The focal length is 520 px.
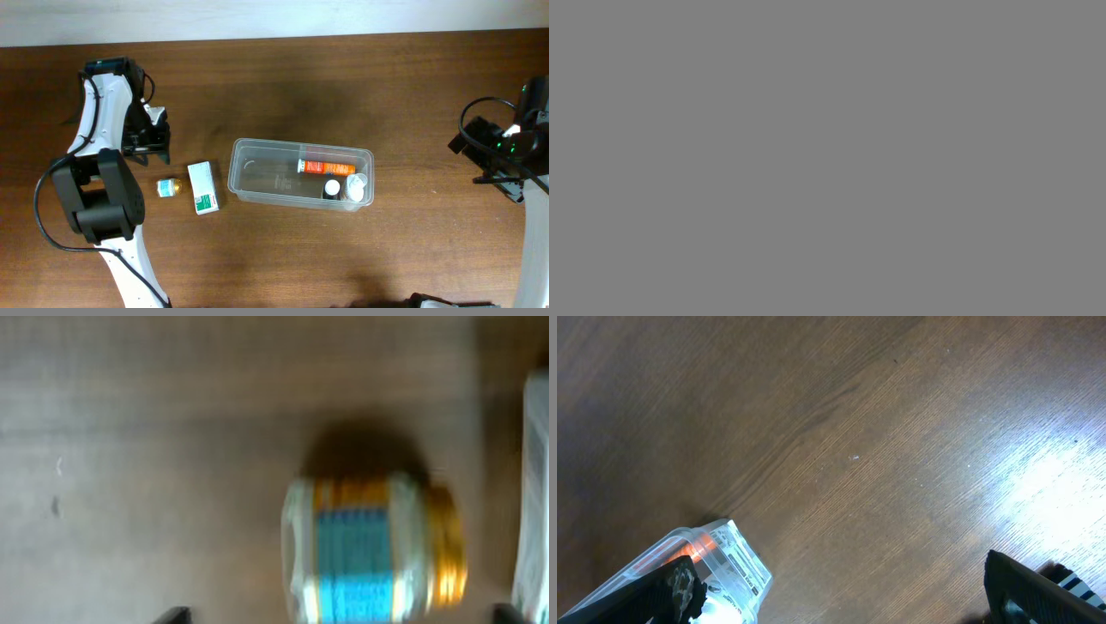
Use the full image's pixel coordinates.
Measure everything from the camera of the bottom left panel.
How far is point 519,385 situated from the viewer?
0.143 m

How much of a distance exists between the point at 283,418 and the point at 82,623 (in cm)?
13.8

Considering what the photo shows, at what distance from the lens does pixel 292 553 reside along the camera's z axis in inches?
5.93

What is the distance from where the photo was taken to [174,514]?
185 mm

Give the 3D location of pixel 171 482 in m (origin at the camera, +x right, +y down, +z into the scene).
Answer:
(-0.033, 0.004, 0.174)

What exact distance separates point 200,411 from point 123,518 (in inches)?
2.18

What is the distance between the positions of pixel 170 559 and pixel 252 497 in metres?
0.046

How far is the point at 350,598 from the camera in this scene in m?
0.147

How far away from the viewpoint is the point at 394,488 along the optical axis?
151mm

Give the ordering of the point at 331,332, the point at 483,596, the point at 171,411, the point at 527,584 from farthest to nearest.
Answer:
the point at 483,596, the point at 527,584, the point at 171,411, the point at 331,332

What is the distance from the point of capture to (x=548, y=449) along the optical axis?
12.4 centimetres

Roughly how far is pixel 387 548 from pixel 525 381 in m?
0.060

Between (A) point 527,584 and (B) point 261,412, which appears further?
(A) point 527,584

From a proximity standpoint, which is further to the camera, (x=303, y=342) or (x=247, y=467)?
(x=247, y=467)

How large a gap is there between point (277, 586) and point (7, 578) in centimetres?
10.1

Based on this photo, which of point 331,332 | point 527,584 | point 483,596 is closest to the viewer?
point 331,332

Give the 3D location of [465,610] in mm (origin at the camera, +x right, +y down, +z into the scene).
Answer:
(86, 63, 226)

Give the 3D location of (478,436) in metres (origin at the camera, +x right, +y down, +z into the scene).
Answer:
(0.064, -0.011, 0.157)

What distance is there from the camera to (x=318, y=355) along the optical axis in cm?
14.0

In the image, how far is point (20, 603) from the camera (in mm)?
223

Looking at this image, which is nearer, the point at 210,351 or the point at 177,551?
the point at 210,351

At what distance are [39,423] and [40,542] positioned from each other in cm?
5.5

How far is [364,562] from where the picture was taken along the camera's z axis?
0.143 metres
